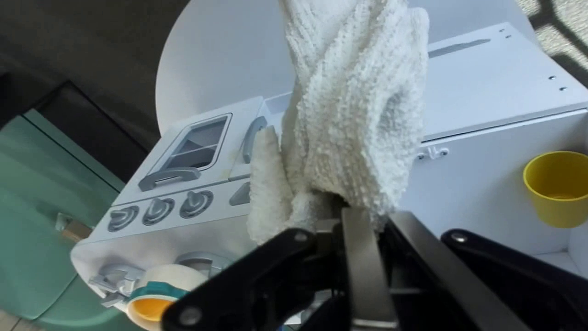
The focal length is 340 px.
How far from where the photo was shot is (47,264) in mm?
1730

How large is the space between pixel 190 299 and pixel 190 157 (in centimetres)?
59.9

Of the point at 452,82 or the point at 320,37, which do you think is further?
the point at 452,82

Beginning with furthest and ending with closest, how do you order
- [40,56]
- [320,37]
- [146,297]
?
[40,56], [146,297], [320,37]

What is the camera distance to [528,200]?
481 mm

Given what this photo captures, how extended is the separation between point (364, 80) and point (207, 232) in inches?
15.56

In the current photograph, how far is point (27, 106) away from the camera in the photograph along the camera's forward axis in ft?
5.26

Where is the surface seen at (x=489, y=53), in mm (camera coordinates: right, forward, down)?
(296, 515, -174)

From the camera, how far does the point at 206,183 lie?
533 millimetres

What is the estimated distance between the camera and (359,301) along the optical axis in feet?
0.26

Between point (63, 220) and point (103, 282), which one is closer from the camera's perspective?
point (103, 282)

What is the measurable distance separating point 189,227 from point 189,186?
0.320 ft

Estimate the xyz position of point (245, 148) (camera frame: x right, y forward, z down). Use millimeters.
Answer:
(-80, 535, -31)

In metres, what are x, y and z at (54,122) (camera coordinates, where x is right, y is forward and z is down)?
(-1.236, 1.732, -0.231)

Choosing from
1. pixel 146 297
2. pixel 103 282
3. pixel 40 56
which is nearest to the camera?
pixel 146 297

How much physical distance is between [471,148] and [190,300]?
43.2cm

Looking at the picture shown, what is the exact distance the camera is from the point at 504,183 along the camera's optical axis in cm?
46.4

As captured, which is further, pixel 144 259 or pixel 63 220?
pixel 63 220

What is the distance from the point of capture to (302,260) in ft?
0.37

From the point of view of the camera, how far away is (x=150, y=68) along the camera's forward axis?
161.0cm

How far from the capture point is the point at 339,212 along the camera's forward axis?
151 mm

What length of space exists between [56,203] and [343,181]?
200.3 centimetres

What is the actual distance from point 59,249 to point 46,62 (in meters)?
0.95
